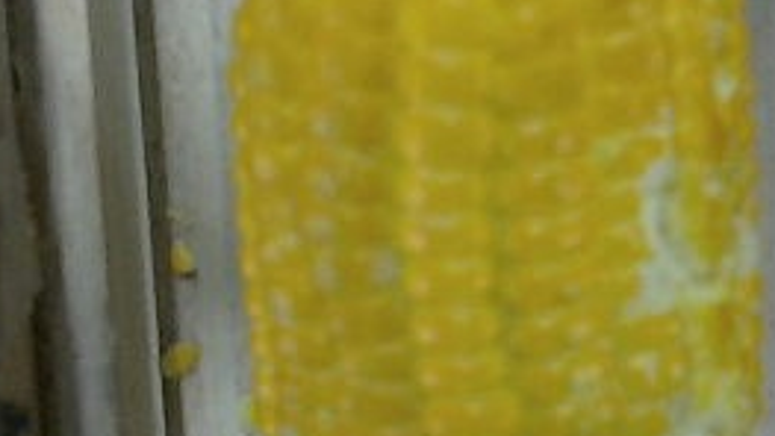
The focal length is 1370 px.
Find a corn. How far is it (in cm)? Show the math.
Location: (499, 169)
Opposite edges: (251, 314), (758, 301)
Size in pixels = √((758 - 251)² + (314 - 301)²) = 507 px
Physical size ≈ 5.0 cm
Depth = focal length · physical size / size in pixels = 1370 · 5.0 / 507 = 13.5 cm
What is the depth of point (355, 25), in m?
0.127
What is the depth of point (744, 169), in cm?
13.5
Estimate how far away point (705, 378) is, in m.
0.134
